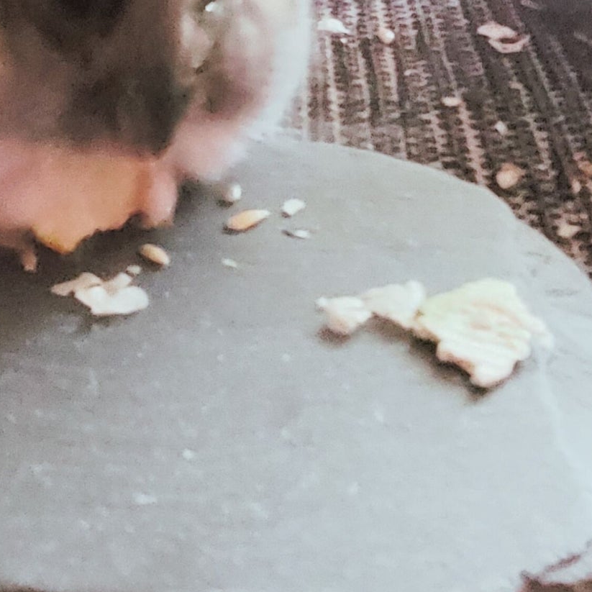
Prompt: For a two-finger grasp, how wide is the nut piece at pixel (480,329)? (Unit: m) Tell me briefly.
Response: The width across the nut piece at pixel (480,329) works out to 0.011 meters.

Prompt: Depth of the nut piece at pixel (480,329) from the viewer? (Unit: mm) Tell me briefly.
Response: The distance between the lens and the nut piece at pixel (480,329) is 192 millimeters.

